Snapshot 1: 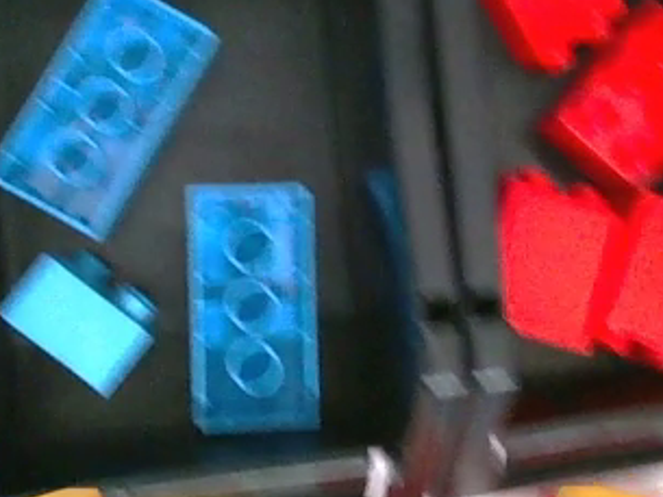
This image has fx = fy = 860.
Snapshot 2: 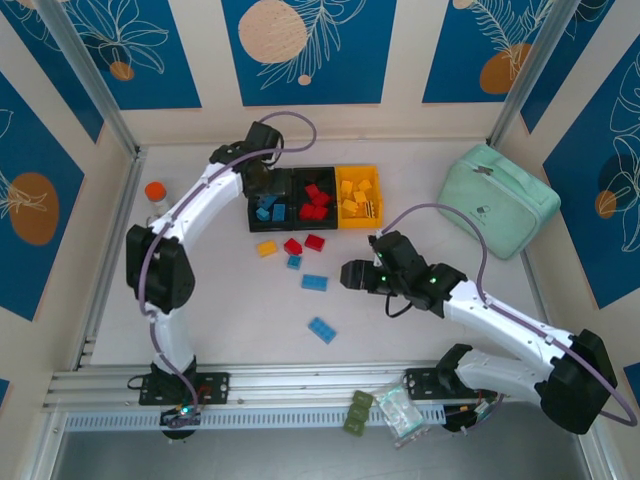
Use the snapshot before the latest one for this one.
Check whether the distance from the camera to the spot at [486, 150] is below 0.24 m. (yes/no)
Yes.
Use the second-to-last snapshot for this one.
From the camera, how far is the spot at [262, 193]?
0.229 m.
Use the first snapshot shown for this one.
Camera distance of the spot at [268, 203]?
0.230 m.
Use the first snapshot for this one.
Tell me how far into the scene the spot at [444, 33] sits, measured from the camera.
0.182 m.
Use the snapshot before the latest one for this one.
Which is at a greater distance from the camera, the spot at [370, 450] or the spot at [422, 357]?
The spot at [370, 450].
